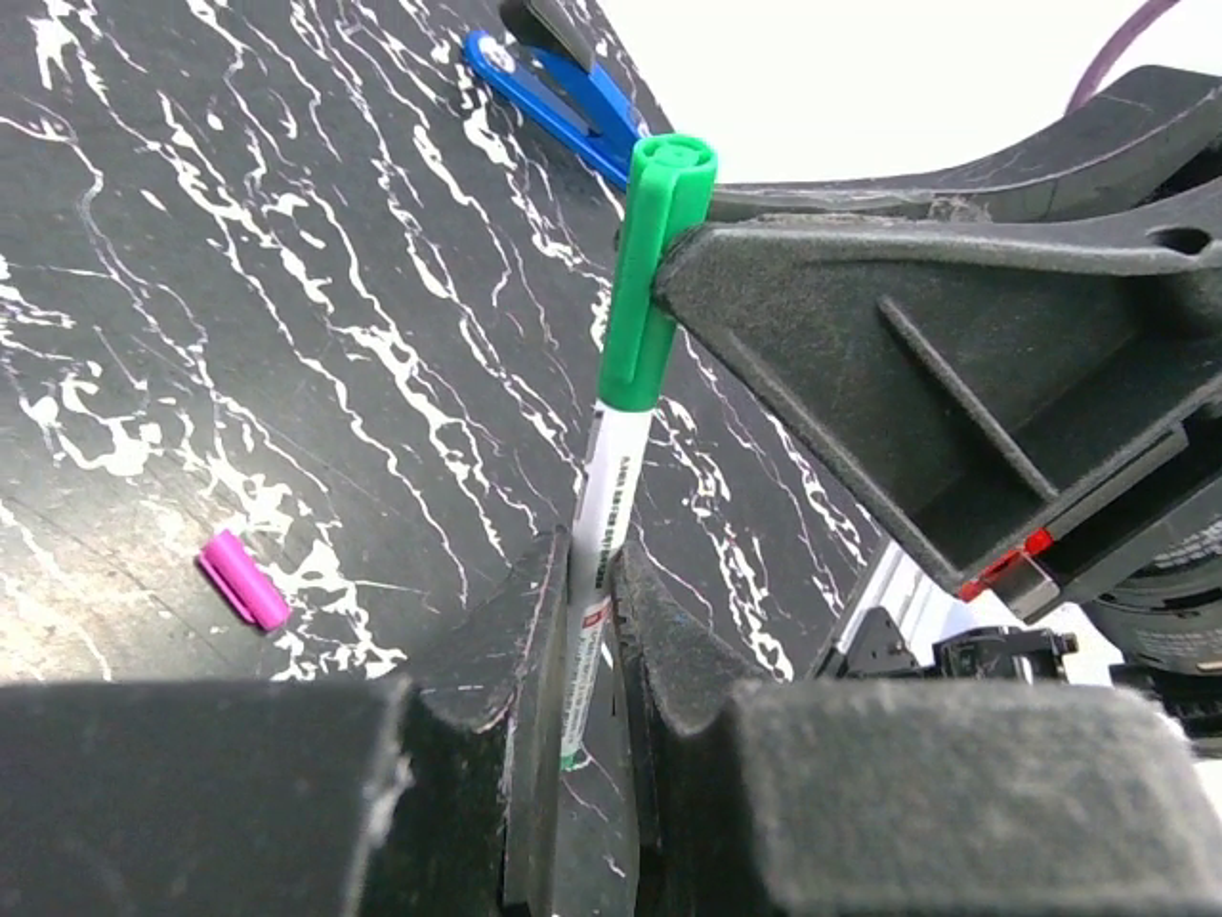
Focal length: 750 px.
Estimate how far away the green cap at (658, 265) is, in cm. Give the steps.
Actual span ≈ 4.2 cm
Edge pixels: (637, 411), (678, 135)
Span in the image = √((678 - 637)² + (411 - 135)²) = 279 px
Distance = focal length × actual span / span in the image = 750 × 4.2 / 279 = 11.3 cm
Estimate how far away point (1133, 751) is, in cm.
3.2
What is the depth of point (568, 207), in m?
0.507
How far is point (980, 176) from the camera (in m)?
0.142
